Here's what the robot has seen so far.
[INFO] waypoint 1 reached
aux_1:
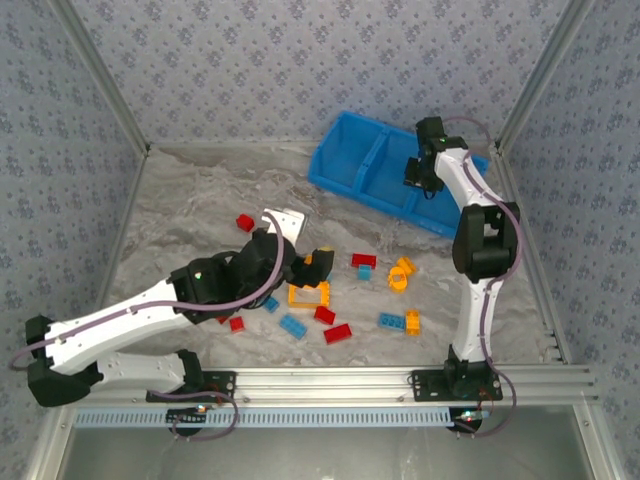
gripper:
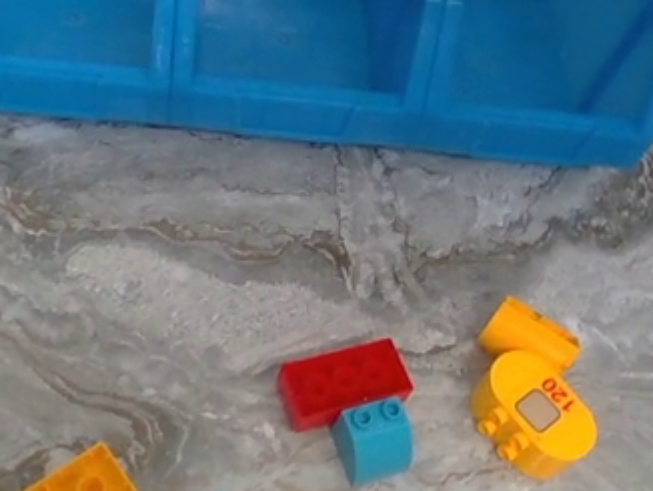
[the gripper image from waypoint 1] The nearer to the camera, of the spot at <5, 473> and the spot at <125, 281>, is the spot at <5, 473>.
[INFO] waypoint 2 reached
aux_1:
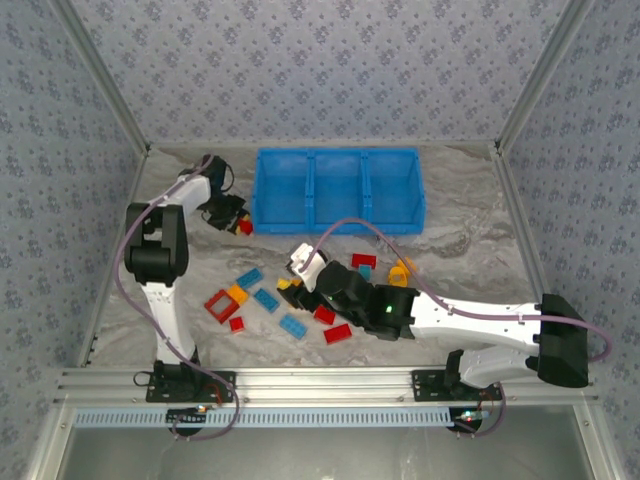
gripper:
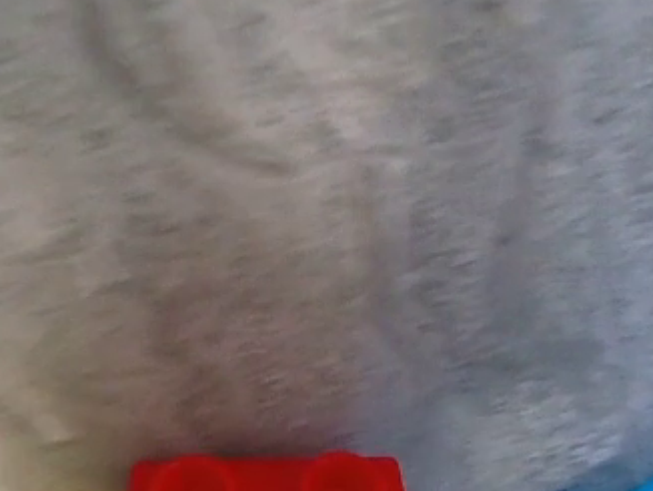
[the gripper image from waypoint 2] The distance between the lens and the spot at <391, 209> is 3.3 inches.
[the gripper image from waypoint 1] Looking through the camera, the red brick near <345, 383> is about 16.0 inches away.
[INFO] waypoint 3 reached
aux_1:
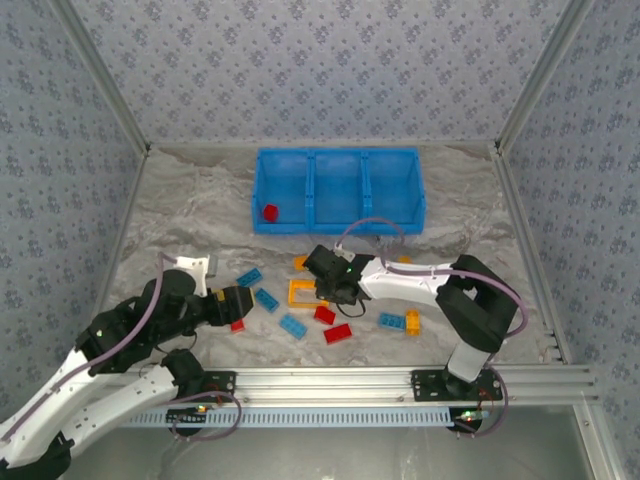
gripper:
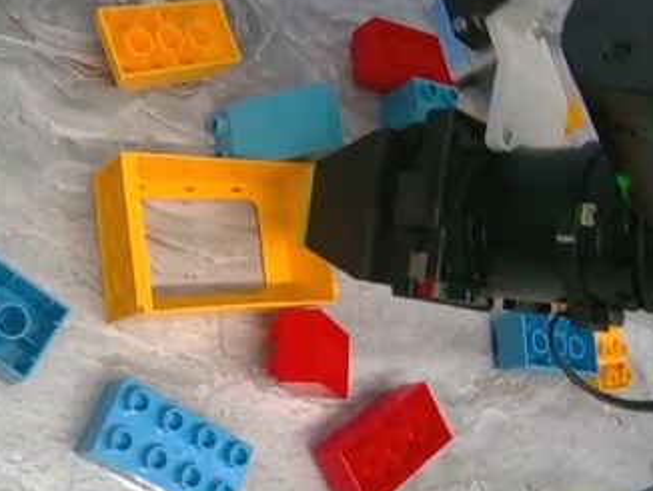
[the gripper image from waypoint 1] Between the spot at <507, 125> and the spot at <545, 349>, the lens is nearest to the spot at <545, 349>.
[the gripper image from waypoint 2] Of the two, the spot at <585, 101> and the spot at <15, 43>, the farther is the spot at <585, 101>.
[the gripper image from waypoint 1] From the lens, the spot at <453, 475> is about 16.3 inches away.
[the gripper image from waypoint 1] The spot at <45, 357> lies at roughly 15.9 inches from the camera.
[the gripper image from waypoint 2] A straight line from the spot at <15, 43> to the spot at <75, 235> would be 0.7 inches long.
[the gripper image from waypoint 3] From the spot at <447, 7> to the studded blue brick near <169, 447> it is 7.9 inches.
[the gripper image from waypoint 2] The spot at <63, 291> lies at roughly 3.0 inches from the camera.
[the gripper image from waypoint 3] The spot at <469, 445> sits 16.6 inches from the camera.
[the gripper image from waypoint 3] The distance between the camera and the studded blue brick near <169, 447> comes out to 11.8 inches.
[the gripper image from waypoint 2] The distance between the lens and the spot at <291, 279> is 3.3 inches.
